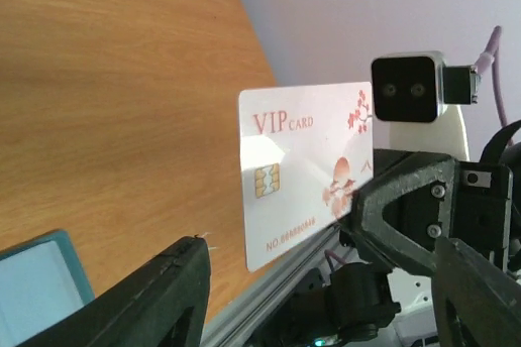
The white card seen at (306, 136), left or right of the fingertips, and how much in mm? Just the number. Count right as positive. -5
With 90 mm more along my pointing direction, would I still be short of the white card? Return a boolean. false
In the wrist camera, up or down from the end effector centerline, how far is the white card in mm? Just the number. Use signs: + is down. -8
